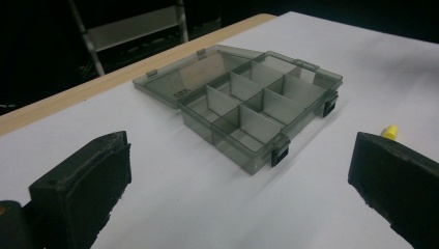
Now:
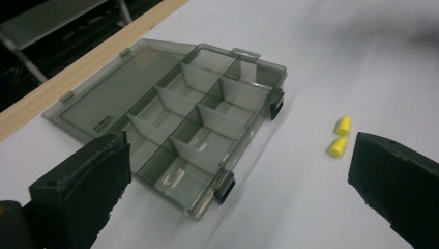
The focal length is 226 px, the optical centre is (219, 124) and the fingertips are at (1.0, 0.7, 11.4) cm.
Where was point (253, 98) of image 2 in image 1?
[310, 95]
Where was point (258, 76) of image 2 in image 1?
[315, 81]
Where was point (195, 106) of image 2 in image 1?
[262, 89]
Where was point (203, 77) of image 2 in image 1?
[269, 73]
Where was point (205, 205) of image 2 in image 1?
[261, 163]
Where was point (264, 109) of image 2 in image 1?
[320, 103]
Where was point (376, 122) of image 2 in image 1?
[420, 134]
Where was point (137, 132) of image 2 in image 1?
[207, 105]
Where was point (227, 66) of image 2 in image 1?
[289, 70]
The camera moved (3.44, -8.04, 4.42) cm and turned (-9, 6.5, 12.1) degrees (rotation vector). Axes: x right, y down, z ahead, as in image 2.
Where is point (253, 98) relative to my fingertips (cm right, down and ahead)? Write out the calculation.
In image 1: (310, 95)
Lens distortion: small
Corrected for the turn = (310, 95) rotated by (9, -6.5, -12.1) degrees = (273, 44)
Parallax in y = 44 - 98 = -54 px
Pixels from centre = 44 - 124 = -80 px
Depth = (focal length * move down - pixels from centre * move ahead) / parallax = (226 * (-8.04) - (-80) * 4.42) / (-54) = (-1817.04 - (-353.6)) / (-54) = -1463.44 / (-54) = 27.1 cm
Right of the camera = (x - centre x) * depth / focal length = (253 - 219) * 27.1 / 226 = 4.1 cm
Down from the camera = (y - centre y) * depth / focal length = (98 - 124) * 27.1 / 226 = -3.1 cm
From the fingertips = (right, down, depth) - fingertips = (4.1, -3.1, 27.1) - (1.0, 0.7, 11.4) = (3.1, -3.8, 15.7) cm
Between the fingers? no
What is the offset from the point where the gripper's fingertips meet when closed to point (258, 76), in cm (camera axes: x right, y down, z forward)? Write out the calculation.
In image 1: (315, 81)
Lens distortion: small
Corrected for the turn = (315, 81) rotated by (9, -6.5, -12.1) degrees = (275, 28)
Parallax in y = 28 - 76 = -48 px
Pixels from centre = 28 - 124 = -96 px
Depth = (focal length * move down - pixels from centre * move ahead) / parallax = (226 * (-8.04) - (-96) * 4.42) / (-48) = (-1817.04 - (-424.32)) / (-48) = -1392.72 / (-48) = 29.0 cm
Right of the camera = (x - centre x) * depth / focal length = (258 - 219) * 29.0 / 226 = 5.0 cm
Down from the camera = (y - centre y) * depth / focal length = (76 - 124) * 29.0 / 226 = -6.2 cm
From the fingertips = (right, down, depth) - fingertips = (5.0, -6.2, 29.0) - (1.0, 0.7, 11.4) = (4.0, -6.9, 17.6) cm
Between the fingers? no
